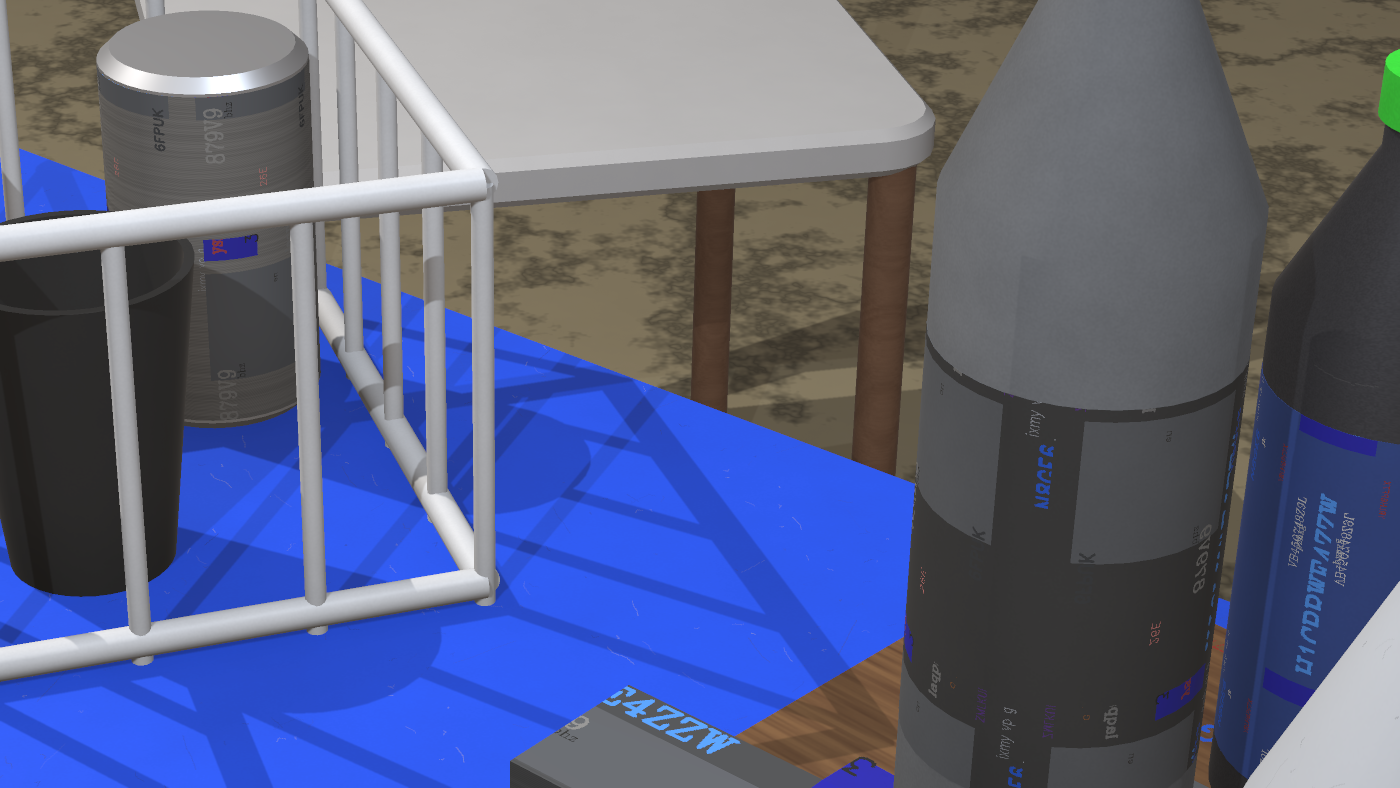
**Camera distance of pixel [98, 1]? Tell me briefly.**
The z-distance from the camera to pixel [98, 1] is 3.127 m.

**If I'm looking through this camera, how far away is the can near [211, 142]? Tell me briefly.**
From the lens, the can near [211, 142] is about 0.895 m away.

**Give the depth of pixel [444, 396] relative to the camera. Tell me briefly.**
From the viewpoint of this photo, pixel [444, 396] is 0.877 m away.

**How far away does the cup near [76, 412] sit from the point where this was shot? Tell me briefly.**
From where the picture was taken, the cup near [76, 412] is about 0.817 m away.

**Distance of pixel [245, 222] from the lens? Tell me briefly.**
From the lens, pixel [245, 222] is about 0.770 m away.

